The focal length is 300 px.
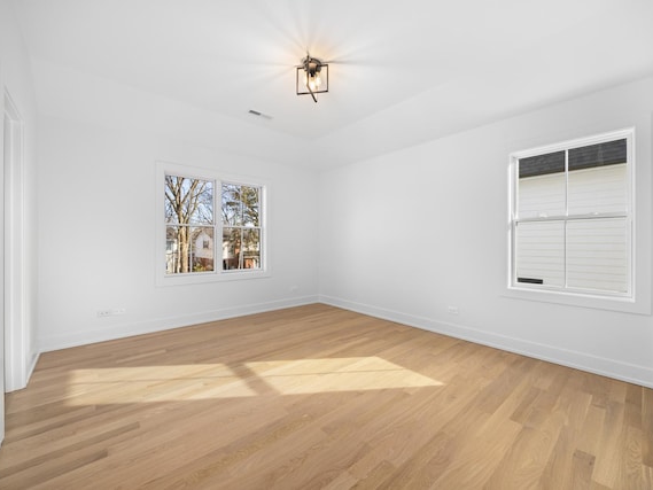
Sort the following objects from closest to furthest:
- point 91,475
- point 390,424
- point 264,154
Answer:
point 91,475, point 390,424, point 264,154

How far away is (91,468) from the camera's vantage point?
163 centimetres

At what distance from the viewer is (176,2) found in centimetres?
215

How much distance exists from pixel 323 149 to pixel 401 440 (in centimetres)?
428

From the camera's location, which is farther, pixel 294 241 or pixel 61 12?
pixel 294 241

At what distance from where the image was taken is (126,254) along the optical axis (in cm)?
397

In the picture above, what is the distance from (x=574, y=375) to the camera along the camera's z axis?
259 cm

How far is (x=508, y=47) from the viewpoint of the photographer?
2.44 meters

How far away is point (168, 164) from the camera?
4.24 m

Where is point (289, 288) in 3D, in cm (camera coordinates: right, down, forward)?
(-67, 82, 560)

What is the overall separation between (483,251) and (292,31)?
3.02m

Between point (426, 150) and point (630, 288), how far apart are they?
2.65 meters

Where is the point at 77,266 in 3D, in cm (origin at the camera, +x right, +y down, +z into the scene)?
(-293, 26, 364)

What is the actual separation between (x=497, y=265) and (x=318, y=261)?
338 cm

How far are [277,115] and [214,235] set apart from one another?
6.97 ft

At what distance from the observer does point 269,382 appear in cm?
259

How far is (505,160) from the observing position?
3299 millimetres

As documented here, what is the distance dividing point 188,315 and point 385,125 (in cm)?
386

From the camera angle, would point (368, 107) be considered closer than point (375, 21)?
No

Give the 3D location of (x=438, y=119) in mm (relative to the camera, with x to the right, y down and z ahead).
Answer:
(1365, -1511, 3526)

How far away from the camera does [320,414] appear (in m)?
2.10

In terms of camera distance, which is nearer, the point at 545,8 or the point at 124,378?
the point at 545,8

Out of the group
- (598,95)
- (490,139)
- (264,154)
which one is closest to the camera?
(598,95)
